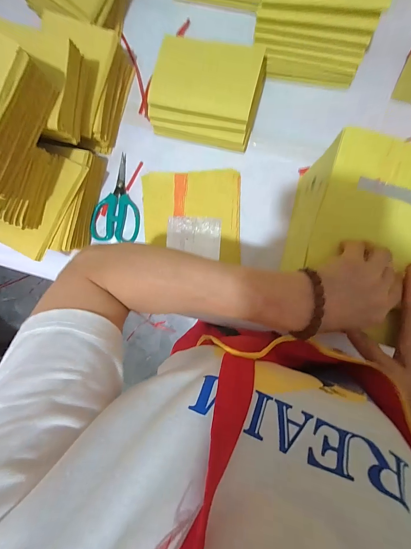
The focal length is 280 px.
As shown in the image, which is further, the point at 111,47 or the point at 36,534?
the point at 111,47

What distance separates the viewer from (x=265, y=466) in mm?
169

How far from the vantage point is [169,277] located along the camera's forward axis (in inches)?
9.24

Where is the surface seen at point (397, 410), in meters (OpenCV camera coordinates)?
(0.148, 0.105, 0.220)

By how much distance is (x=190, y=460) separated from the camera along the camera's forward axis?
16.3 centimetres

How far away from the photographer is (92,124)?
438mm

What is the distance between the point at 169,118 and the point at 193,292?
342 millimetres

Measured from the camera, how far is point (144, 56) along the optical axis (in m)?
0.494

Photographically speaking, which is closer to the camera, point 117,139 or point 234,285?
point 234,285

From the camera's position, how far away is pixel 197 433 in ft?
0.570

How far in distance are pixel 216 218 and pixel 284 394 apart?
33.0 centimetres

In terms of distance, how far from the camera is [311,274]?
0.242 m

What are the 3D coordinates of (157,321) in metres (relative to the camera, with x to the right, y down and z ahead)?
(-0.237, 0.228, 1.383)

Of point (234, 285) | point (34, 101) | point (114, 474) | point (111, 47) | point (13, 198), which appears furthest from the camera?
point (111, 47)

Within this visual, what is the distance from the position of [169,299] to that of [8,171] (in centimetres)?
27.6

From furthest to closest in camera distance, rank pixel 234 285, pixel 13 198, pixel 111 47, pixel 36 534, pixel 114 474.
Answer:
pixel 111 47 > pixel 13 198 > pixel 234 285 > pixel 114 474 > pixel 36 534

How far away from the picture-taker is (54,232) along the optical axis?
0.426 meters

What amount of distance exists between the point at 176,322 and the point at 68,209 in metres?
1.004

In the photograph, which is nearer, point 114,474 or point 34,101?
point 114,474

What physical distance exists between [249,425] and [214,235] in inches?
13.01

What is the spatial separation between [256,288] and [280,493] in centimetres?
13.6

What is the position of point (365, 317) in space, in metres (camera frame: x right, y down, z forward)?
(0.140, 0.037, 0.247)

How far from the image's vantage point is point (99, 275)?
0.795 feet
